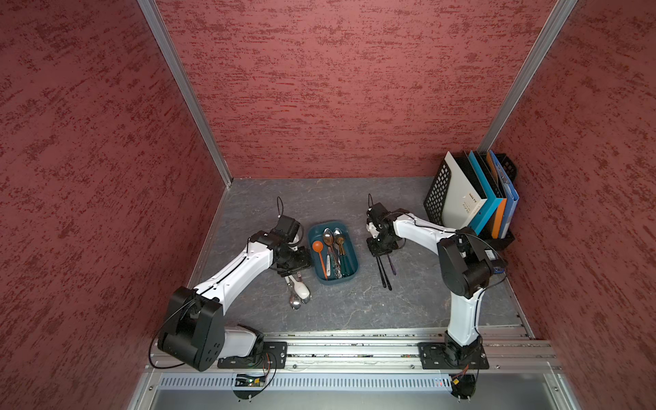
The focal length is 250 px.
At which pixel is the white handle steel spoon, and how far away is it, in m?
(328, 237), 0.991 m
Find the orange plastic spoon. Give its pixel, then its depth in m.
(318, 246), 0.983 m
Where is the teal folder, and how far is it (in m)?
(493, 199), 0.767 m
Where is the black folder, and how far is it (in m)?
(463, 159), 0.889 m
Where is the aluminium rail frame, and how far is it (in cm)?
(406, 368), 74.9 cm
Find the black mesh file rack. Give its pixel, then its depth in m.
(433, 202), 1.043 m
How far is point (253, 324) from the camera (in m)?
0.815
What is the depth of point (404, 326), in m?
0.813
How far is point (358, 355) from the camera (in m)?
0.767
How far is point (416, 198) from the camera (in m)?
1.171
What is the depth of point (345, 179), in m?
1.244
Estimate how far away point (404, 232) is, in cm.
67.9
